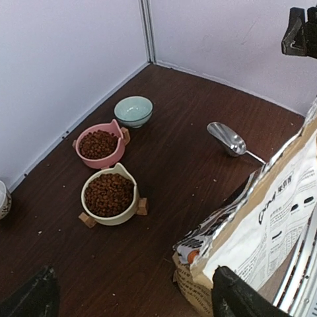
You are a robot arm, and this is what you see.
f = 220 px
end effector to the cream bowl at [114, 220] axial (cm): 30
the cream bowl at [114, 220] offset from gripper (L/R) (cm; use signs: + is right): -4
